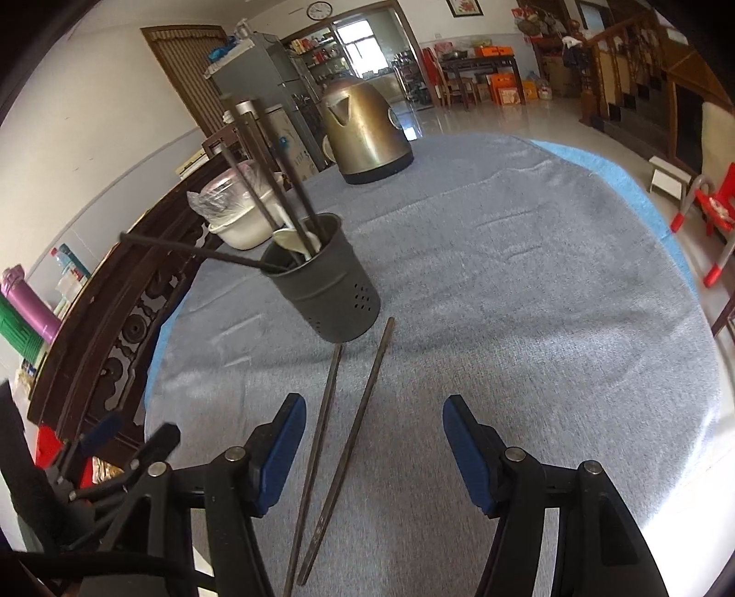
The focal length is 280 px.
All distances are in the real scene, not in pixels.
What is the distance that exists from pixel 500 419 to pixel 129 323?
2.040ft

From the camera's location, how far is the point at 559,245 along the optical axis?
0.243 m

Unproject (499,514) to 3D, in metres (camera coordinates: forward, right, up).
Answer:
(0.064, 0.038, -0.057)

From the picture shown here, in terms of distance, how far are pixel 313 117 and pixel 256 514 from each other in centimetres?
334.5

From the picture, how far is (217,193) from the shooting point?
413mm

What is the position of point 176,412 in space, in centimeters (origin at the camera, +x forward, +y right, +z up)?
(30.8, -27.0, -12.1)

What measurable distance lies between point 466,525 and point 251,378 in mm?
253

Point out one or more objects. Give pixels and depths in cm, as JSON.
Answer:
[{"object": "holder", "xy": [324, 280], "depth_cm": 21.6}]

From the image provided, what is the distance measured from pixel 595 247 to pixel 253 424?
0.398 metres

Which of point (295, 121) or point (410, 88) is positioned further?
point (410, 88)

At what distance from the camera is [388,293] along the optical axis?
0.290m

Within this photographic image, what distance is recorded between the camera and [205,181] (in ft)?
2.037

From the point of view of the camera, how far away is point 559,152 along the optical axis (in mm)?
351

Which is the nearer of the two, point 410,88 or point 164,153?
point 164,153

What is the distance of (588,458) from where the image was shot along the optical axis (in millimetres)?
132

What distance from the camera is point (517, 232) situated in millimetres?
276

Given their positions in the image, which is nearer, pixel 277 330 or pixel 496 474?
pixel 496 474

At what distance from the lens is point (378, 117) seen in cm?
41.0
